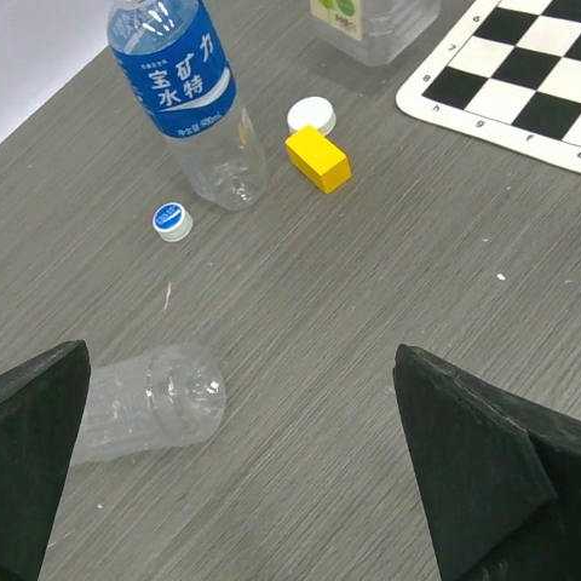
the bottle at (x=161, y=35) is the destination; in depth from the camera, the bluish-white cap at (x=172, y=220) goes closer
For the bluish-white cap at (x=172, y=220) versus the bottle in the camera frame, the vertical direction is down.
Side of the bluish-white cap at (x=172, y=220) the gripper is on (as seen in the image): right
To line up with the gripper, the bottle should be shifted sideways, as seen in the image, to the right.
